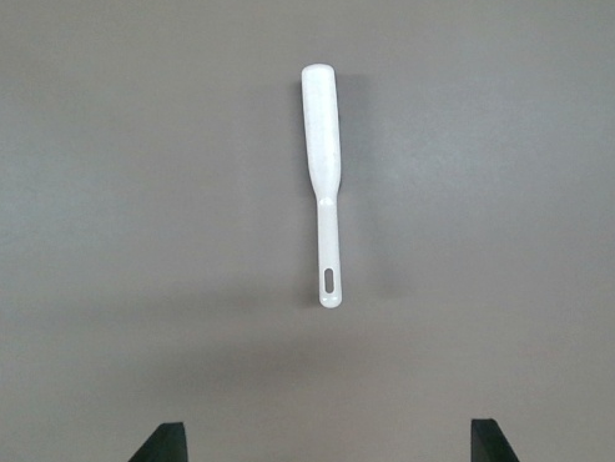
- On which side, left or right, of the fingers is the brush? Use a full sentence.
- Horizontally, the brush is offset from the gripper to the left.
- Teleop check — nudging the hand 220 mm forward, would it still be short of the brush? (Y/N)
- Y
